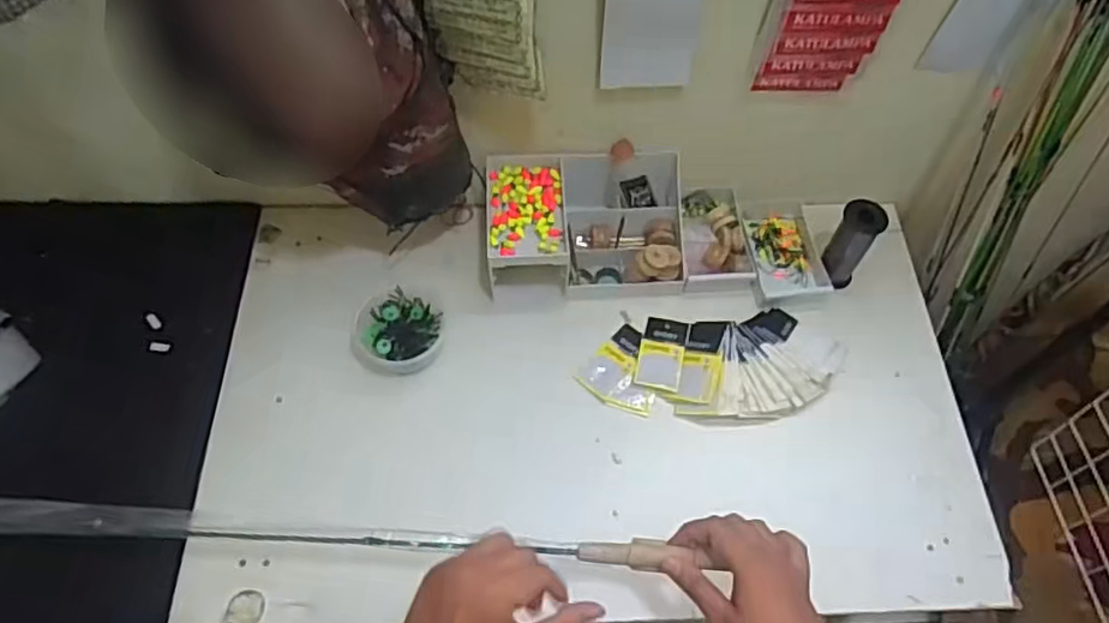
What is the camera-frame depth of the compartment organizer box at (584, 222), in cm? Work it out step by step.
Edge pixels: (485, 222), (680, 222)
Real size across the view ≈ 23.1 cm
Size in the image = 680 − 485 = 195 px
Focal length ≈ 730 px
Depth = focal length × real size / size in the image = 730 × 23.1 / 195 = 86.5 cm
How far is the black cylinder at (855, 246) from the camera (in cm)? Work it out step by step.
Edge pixels: (882, 206), (831, 283)
Real size across the view ≈ 10.8 cm
Size in the image = √((882 − 831)² + (283 − 206)²) = 92 px
Depth = focal length × real size / size in the image = 730 × 10.8 / 92 = 85.7 cm
